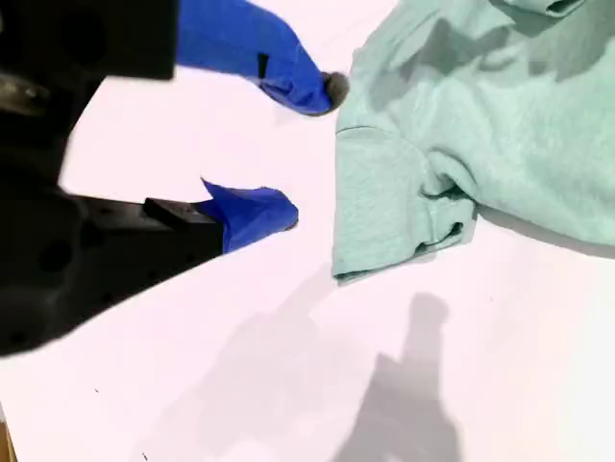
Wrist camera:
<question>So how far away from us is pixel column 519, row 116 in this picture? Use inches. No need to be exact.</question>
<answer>Around 4 in</answer>
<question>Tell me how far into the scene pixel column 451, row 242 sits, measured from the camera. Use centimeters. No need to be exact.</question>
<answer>Around 12 cm</answer>
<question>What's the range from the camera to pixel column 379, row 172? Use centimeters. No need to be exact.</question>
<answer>Around 14 cm</answer>
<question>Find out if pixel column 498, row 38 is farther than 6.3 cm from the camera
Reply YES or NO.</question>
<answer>YES</answer>
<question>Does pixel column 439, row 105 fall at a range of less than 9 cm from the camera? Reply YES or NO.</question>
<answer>NO</answer>
